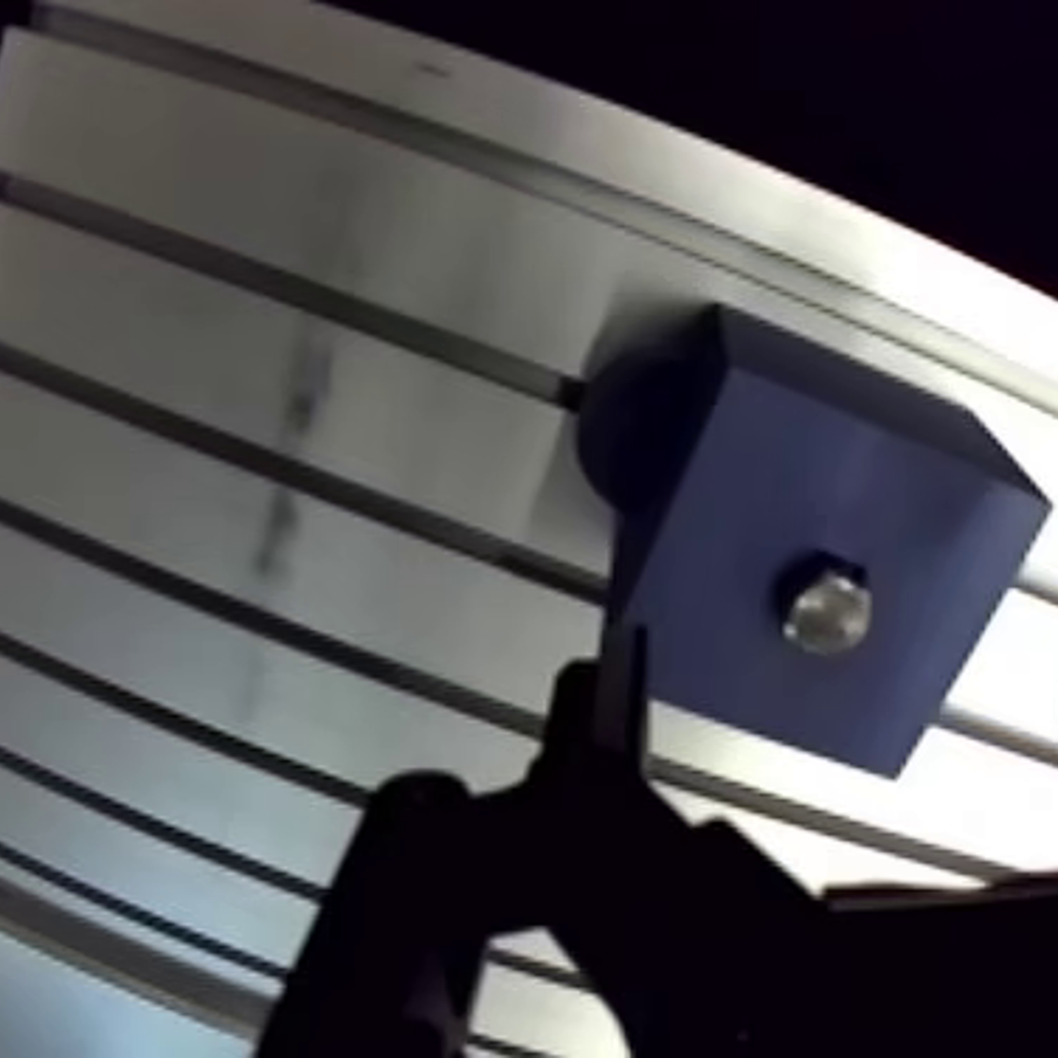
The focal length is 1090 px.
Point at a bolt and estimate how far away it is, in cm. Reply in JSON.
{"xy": [831, 606], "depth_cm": 21.8}
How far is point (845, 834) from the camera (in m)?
0.341
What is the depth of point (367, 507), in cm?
29.7
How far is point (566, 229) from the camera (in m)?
0.264
